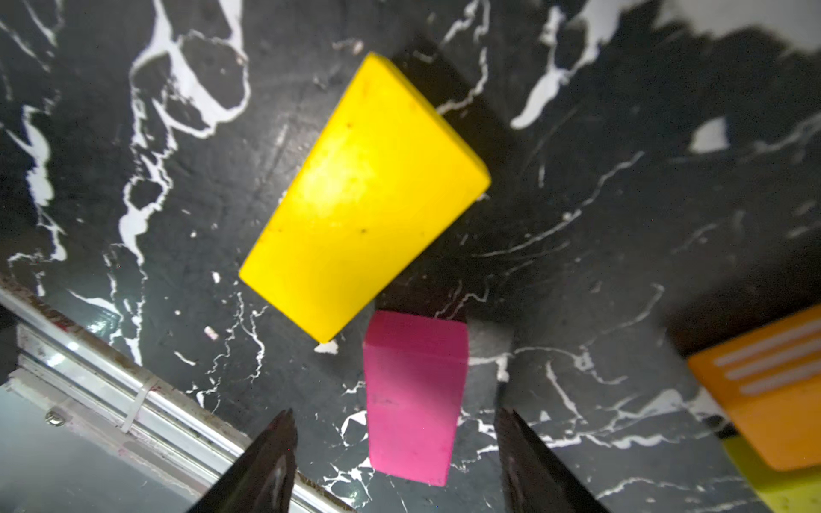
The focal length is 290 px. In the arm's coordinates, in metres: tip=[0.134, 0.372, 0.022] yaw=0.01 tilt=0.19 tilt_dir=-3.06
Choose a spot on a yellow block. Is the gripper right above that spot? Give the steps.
Yellow block: pixel (389, 178)
Going straight down, the gripper lands at: (400, 424)
Gap right in the picture ~ -0.001 m
Gap up in the picture ~ 0.076 m
Picture right, in the arm's axes = (cos(yaw), sin(yaw)) = (cos(0.01), sin(0.01)) = (1.000, 0.010)
Picture up, in the arm's axes = (-sin(yaw), cos(yaw)) = (-0.010, 1.000)
Move = gap right * picture right + gap up * picture up = -0.001 * (1.000, 0.010) + 0.076 * (-0.010, 1.000) = (-0.002, 0.076) m
Goal = tip + move = (0.134, 0.372) + (-0.002, 0.076) = (0.132, 0.448) m
Length of the move = sqrt((-0.002)**2 + 0.076**2) = 0.076 m
Lined up (within 0.02 m)? 0.076 >= 0.02, so no
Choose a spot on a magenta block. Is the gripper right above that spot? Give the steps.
Magenta block: pixel (414, 349)
Going straight down, the gripper lands at: (400, 424)
Gap right in the picture ~ 0.004 m
Gap up in the picture ~ 0.033 m
Picture right, in the arm's axes = (cos(yaw), sin(yaw)) = (cos(0.01), sin(0.01)) = (1.000, 0.010)
Picture up, in the arm's axes = (-sin(yaw), cos(yaw)) = (-0.010, 1.000)
Move = gap right * picture right + gap up * picture up = 0.004 * (1.000, 0.010) + 0.033 * (-0.010, 1.000) = (0.004, 0.033) m
Goal = tip + move = (0.134, 0.372) + (0.004, 0.033) = (0.138, 0.405) m
Length of the move = sqrt(0.004**2 + 0.033**2) = 0.033 m
Lined up (within 0.02 m)? 0.033 >= 0.02, so no
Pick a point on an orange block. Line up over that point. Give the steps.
Orange block: pixel (736, 372)
Going straight down, the gripper lands at: (400, 424)
Gap right in the picture ~ 0.079 m
Gap up in the picture ~ 0.036 m
Picture right, in the arm's axes = (cos(yaw), sin(yaw)) = (cos(0.01), sin(0.01)) = (1.000, 0.010)
Picture up, in the arm's axes = (-sin(yaw), cos(yaw)) = (-0.010, 1.000)
Move = gap right * picture right + gap up * picture up = 0.079 * (1.000, 0.010) + 0.036 * (-0.010, 1.000) = (0.079, 0.037) m
Goal = tip + move = (0.134, 0.372) + (0.079, 0.037) = (0.213, 0.409) m
Length of the move = sqrt(0.079**2 + 0.037**2) = 0.087 m
Already lined up (within 0.02 m)? 0.087 >= 0.02, so no
